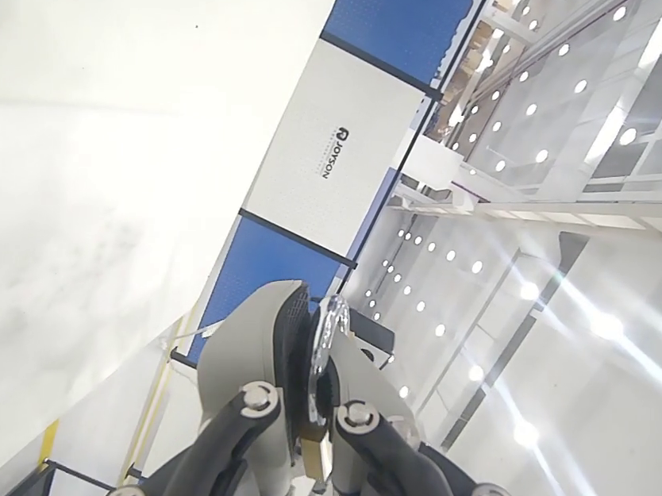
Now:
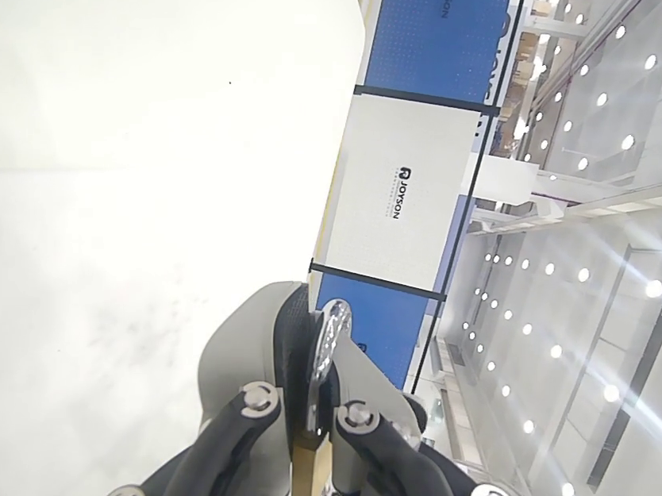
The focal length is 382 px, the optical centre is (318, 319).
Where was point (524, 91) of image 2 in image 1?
[467, 80]
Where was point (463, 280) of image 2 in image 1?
[374, 250]
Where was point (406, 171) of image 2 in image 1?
[343, 132]
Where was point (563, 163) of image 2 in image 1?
[484, 160]
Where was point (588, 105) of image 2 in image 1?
[519, 111]
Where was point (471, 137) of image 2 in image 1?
[412, 113]
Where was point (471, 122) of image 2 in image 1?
[414, 99]
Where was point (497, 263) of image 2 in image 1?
[407, 241]
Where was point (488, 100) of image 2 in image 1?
[435, 82]
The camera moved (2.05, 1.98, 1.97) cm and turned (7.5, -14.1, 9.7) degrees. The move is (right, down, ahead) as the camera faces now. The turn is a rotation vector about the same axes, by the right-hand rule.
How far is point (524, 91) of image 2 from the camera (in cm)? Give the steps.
Same point in image 1: (467, 80)
Lens distortion: too large to triangulate
Depth by eye ≈ 1045.5 cm
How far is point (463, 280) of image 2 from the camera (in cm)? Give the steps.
Same point in image 1: (374, 250)
Lens distortion: small
Without the rotation = (374, 250) rotated by (-7.5, 14.1, -9.7) degrees = (464, 281)
Parallax in x = 464 - 463 = 1 px, too small to triangulate
Depth by eye ≈ 1145.1 cm
